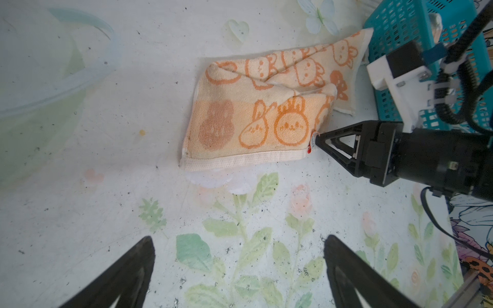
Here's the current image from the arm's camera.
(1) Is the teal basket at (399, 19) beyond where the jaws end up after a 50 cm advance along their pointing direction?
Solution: No
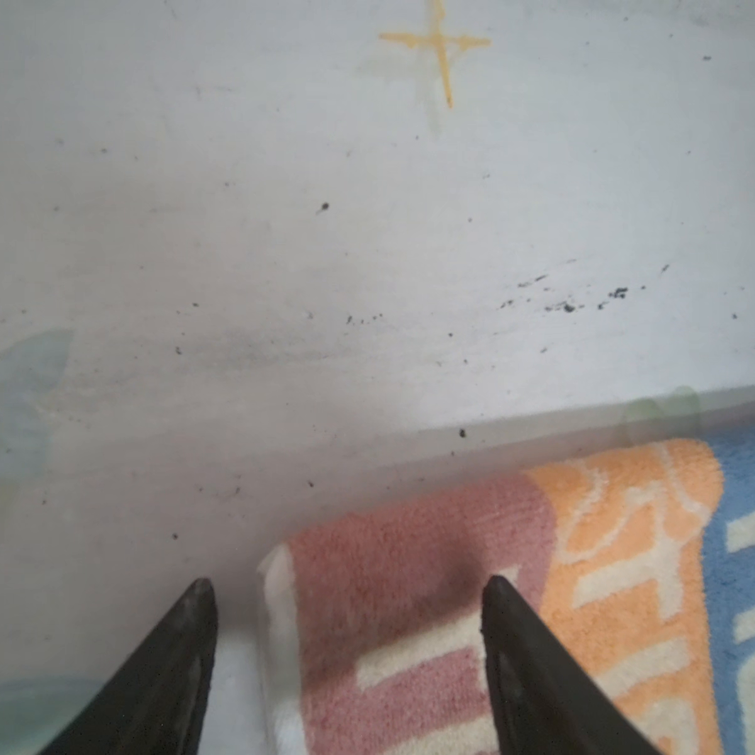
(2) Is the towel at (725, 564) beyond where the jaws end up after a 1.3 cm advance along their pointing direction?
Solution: Yes
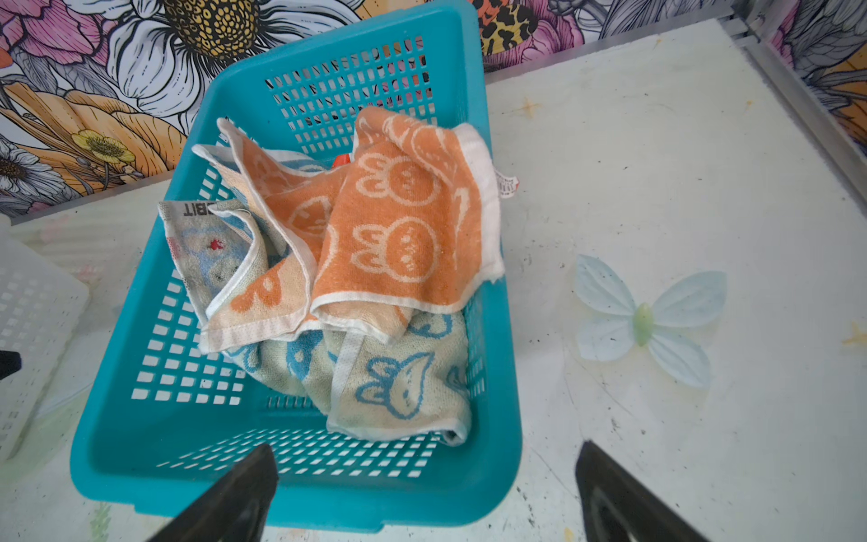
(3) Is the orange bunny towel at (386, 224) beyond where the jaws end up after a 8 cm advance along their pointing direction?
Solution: Yes
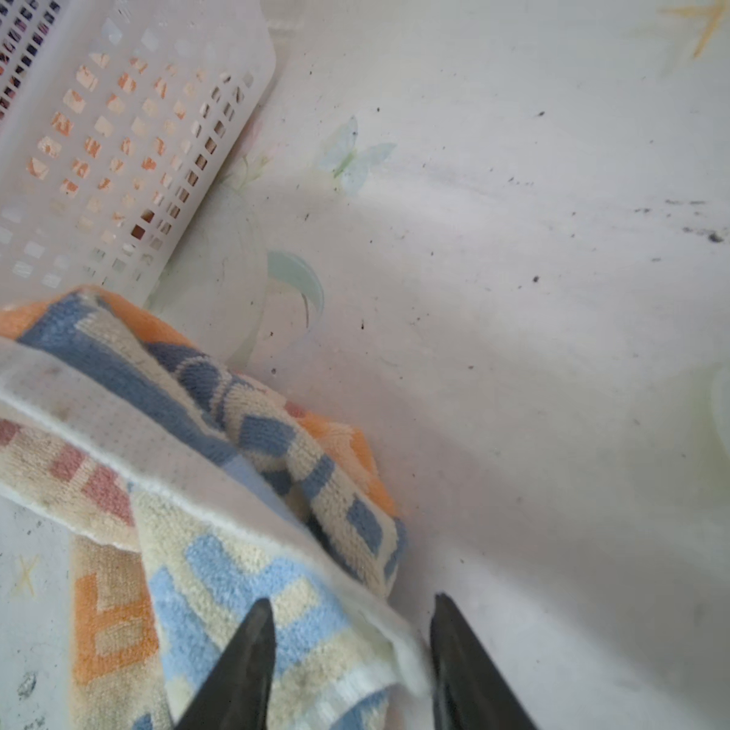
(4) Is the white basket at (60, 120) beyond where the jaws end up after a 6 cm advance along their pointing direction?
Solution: Yes
